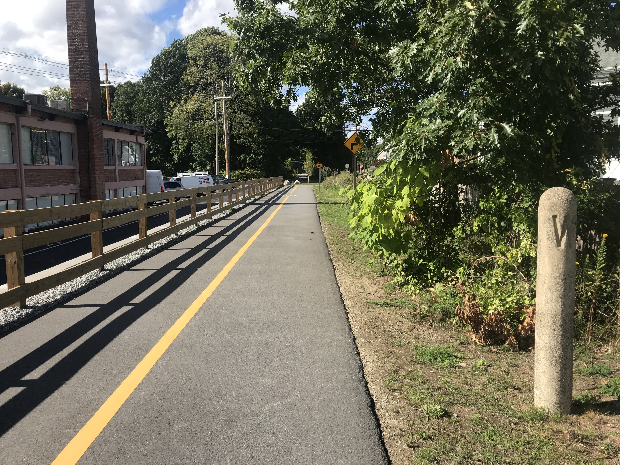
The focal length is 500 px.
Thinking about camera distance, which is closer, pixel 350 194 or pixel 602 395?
pixel 602 395

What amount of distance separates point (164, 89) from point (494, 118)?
71965mm

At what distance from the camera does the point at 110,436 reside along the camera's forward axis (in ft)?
10.9

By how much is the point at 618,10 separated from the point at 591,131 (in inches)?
49.8

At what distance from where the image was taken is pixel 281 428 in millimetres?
3436

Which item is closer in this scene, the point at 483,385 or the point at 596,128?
the point at 483,385

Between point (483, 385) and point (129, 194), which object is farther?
point (129, 194)

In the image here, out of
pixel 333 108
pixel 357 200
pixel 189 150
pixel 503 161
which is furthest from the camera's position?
pixel 189 150

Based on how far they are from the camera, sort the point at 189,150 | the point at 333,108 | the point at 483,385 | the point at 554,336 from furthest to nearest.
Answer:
the point at 189,150
the point at 333,108
the point at 483,385
the point at 554,336

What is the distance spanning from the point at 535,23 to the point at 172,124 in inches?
2277

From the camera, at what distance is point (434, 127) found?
5.02 meters

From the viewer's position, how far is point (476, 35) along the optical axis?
4766 mm

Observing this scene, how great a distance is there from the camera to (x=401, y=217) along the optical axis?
648 centimetres

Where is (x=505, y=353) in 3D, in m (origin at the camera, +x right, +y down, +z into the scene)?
(1.92, 1.19, 4.89)

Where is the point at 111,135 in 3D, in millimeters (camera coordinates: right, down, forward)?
(-11013, -5402, 27703)

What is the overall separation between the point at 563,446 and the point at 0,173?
20241 millimetres

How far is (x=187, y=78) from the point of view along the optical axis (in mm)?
59531

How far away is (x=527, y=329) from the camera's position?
492 cm

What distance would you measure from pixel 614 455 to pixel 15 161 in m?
21.1

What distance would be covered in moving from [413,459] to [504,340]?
2.48m

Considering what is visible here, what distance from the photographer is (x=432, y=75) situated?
509cm

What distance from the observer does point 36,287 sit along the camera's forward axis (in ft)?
21.2

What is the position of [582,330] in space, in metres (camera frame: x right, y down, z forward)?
(2.74, 0.99, 5.02)
